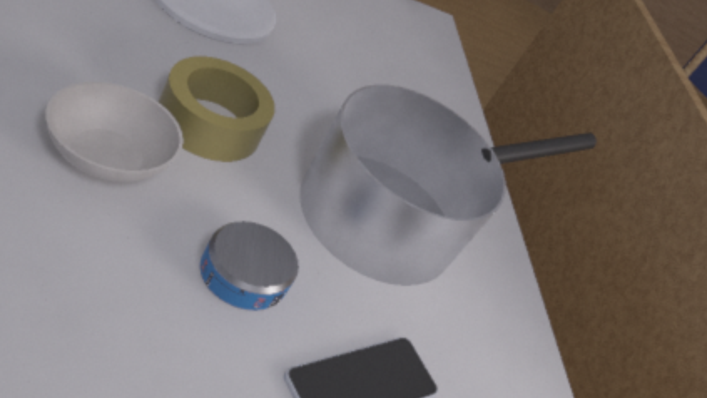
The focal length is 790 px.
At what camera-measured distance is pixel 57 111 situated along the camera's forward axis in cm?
79.5

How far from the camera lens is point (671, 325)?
968 mm

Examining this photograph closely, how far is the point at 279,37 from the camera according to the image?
1.09 meters

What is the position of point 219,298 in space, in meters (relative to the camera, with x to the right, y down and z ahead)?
(-0.118, 0.090, 0.750)

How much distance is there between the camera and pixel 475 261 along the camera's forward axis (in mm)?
948

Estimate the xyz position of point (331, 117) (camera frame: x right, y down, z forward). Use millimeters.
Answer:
(-25, -101, 1018)

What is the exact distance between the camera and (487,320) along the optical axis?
0.89m

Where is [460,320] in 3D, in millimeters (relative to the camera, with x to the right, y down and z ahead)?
(117, 134, 869)

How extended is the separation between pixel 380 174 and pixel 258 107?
0.17 metres

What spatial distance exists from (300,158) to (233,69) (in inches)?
4.75

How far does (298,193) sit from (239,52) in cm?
23.0

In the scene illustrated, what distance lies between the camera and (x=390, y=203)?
78.4cm

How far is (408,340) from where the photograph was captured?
806mm

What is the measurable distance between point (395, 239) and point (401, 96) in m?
0.20

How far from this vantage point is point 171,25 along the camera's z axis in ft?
3.29

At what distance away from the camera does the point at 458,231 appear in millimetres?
812
